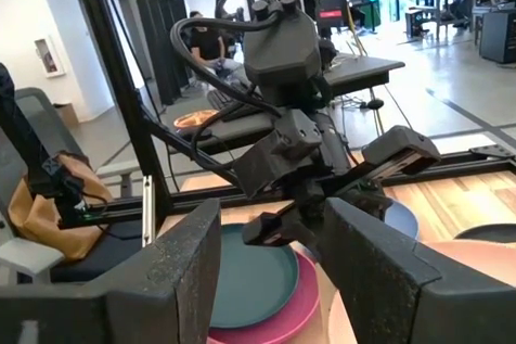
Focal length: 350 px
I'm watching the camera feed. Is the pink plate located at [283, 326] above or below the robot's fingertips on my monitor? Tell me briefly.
The pink plate located at [283, 326] appears below the robot's fingertips in the picture.

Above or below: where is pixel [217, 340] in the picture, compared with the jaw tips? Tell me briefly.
In the picture, pixel [217, 340] is below the jaw tips.

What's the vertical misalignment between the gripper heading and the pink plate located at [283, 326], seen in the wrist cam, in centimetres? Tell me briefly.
About 32.2 cm down.

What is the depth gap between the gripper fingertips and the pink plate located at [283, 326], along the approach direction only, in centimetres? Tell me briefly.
Approx. 25.7 cm.

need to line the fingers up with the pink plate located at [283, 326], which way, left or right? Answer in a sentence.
That's right.

